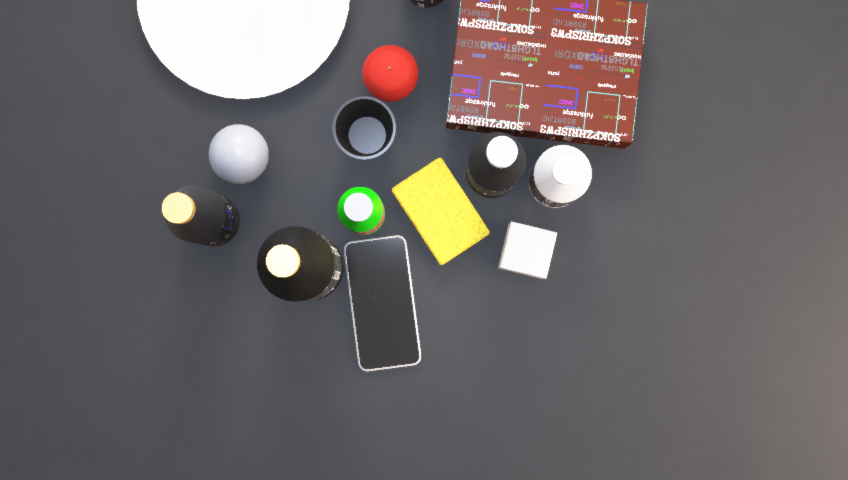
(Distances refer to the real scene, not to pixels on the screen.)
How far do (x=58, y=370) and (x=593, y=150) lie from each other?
659mm

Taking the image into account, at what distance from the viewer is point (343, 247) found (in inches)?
62.87

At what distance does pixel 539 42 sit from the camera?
1544 millimetres

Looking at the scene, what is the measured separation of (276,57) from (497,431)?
0.495 m

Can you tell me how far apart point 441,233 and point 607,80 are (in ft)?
0.820

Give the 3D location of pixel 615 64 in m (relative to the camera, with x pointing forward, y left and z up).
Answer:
(1.543, -0.211, 0.193)

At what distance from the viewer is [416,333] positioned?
1.584 m

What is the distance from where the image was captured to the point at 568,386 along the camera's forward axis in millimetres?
1589

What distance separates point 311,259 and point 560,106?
1.158 ft

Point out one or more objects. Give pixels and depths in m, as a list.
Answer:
- ball (238, 154): 1.535 m
- bottle (559, 176): 1.455 m

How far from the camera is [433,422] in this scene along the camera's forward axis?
1589mm

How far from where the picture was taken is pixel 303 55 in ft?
5.223

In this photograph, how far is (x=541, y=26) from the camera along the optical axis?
1545 millimetres

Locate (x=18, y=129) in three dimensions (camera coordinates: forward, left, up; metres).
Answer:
(1.604, 0.465, 0.127)

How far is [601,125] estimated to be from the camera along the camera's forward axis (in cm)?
154.0
